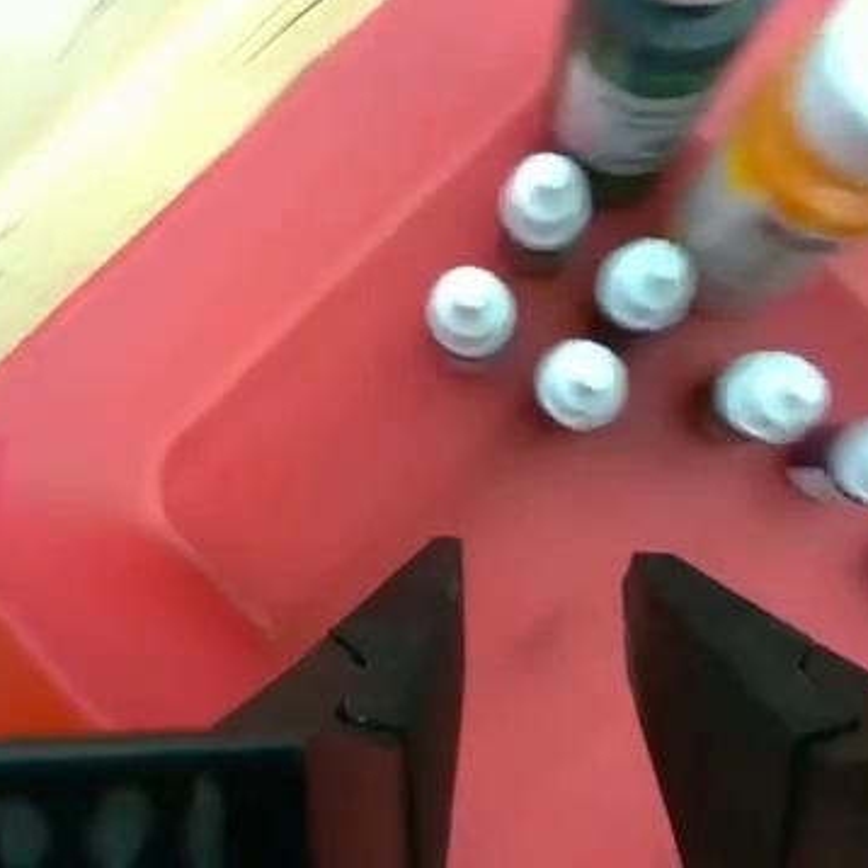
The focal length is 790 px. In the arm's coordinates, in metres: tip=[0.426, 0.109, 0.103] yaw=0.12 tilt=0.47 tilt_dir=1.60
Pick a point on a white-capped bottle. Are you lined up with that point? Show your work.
White-capped bottle: at (580, 374)
Going straight down, the gripper lands at: (507, 560)
Gap right in the image ≈ 0.012 m
Gap up in the image ≈ 0.038 m
Image right, in the arm's axes = (cos(yaw), sin(yaw)) = (cos(0.12), sin(0.12)) = (0.993, 0.120)
Image up, in the arm's axes = (-sin(yaw), cos(yaw)) = (-0.120, 0.993)
Move = gap right × image right + gap up × image up = 0.012 × (0.993, 0.120) + 0.038 × (-0.120, 0.993) = (0.007, 0.039) m
Goal = tip + move = (0.426, 0.109) + (0.007, 0.039) = (0.433, 0.148) m
Length of the move = √(0.007² + 0.039²) = 0.040 m
Lined up (within 0.02 m)? 0.040 ≥ 0.02, so no
